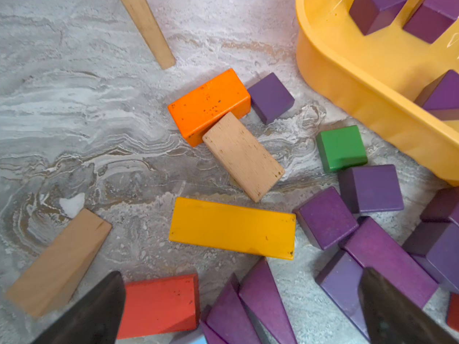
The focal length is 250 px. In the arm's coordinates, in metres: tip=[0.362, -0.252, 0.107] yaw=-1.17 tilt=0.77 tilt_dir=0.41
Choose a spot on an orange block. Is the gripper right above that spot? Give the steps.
Orange block: pixel (200, 108)
Where the gripper would land: (244, 255)
Gap right in the picture ≈ -0.032 m
Gap up in the picture ≈ 0.098 m
Picture right, in the arm's axes = (cos(yaw), sin(yaw)) = (cos(-1.17), sin(-1.17)) = (0.390, -0.921)
Picture up, in the arm's axes = (-sin(yaw), cos(yaw)) = (0.921, 0.390)
Move = gap right × picture right + gap up × picture up = -0.032 × (0.390, -0.921) + 0.098 × (0.921, 0.390) = (0.078, 0.068) m
Target = tip + move = (0.362, -0.252) + (0.078, 0.068) = (0.440, -0.184) m
Length of the move = √(0.078² + 0.068²) = 0.103 m
Lined up (within 0.02 m)? 0.103 ≥ 0.02, so no
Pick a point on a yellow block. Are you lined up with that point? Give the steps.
Yellow block: pixel (214, 225)
Where the gripper would land: (244, 255)
Gap right in the picture ≈ -0.021 m
Gap up in the picture ≈ 0.019 m
Picture right, in the arm's axes = (cos(yaw), sin(yaw)) = (cos(-1.17), sin(-1.17)) = (0.390, -0.921)
Picture up, in the arm's axes = (-sin(yaw), cos(yaw)) = (0.921, 0.390)
Move = gap right × picture right + gap up × picture up = -0.021 × (0.390, -0.921) + 0.019 × (0.921, 0.390) = (0.009, 0.027) m
Target = tip + move = (0.362, -0.252) + (0.009, 0.027) = (0.371, -0.225) m
Length of the move = √(0.009² + 0.027²) = 0.028 m
Lined up (within 0.02 m)? 0.028 ≥ 0.02, so no
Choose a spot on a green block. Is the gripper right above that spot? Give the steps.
Green block: pixel (340, 144)
Where the gripper would land: (244, 255)
Gap right in the picture ≈ 0.075 m
Gap up in the picture ≈ 0.074 m
Picture right, in the arm's axes = (cos(yaw), sin(yaw)) = (cos(-1.17), sin(-1.17)) = (0.390, -0.921)
Picture up, in the arm's axes = (-sin(yaw), cos(yaw)) = (0.921, 0.390)
Move = gap right × picture right + gap up × picture up = 0.075 × (0.390, -0.921) + 0.074 × (0.921, 0.390) = (0.097, -0.040) m
Target = tip + move = (0.362, -0.252) + (0.097, -0.040) = (0.459, -0.292) m
Length of the move = √(0.097² + (-0.040)²) = 0.105 m
Lined up (within 0.02 m)? 0.105 ≥ 0.02, so no
